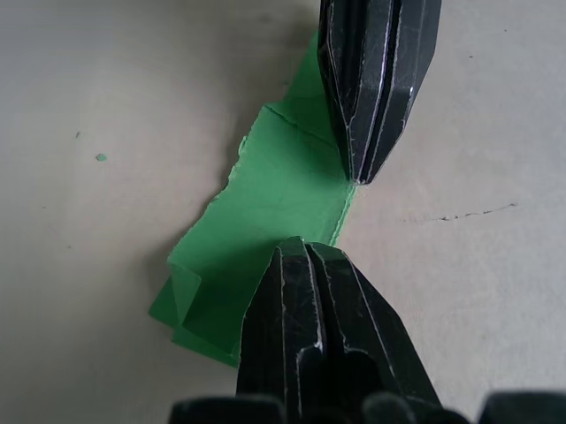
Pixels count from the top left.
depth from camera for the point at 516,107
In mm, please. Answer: ~139 mm.
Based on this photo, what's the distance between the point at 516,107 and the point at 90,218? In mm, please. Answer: ~164 mm.
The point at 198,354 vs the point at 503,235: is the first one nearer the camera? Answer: Yes.
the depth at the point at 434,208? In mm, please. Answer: ~119 mm.
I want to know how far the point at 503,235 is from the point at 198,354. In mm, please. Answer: ~106 mm.
